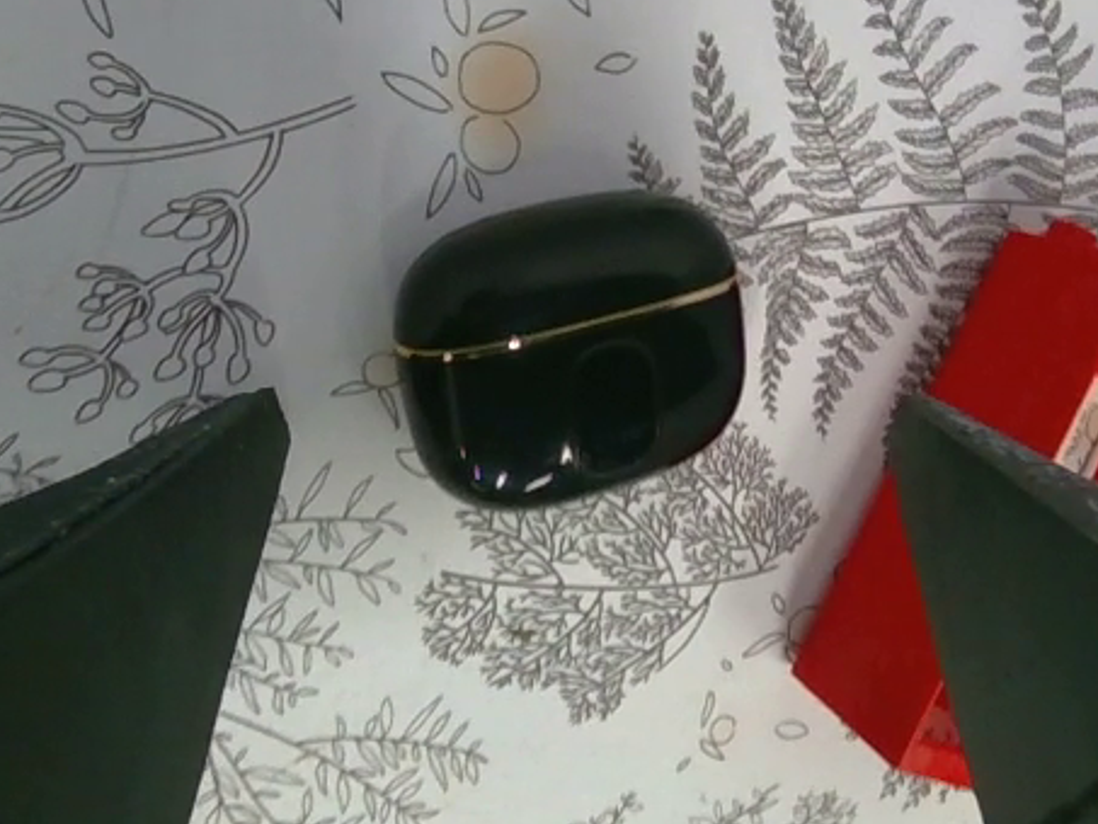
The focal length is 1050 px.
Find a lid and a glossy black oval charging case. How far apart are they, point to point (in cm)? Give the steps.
Lid: pixel (595, 258), depth ≈ 14.6 cm
Glossy black oval charging case: pixel (565, 321), depth ≈ 14.4 cm
Gap in the image plane ≈ 1.0 cm
Depth gap = 14.6 - 14.4 = 0.2 cm
Total distance = sqrt(gap in the image plane^2 + depth gap^2) = sqrt(1.0^2 + 0.2^2) = 1.0 cm
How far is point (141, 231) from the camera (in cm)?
14.3
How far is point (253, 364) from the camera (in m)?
0.152
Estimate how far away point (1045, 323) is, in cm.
18.5
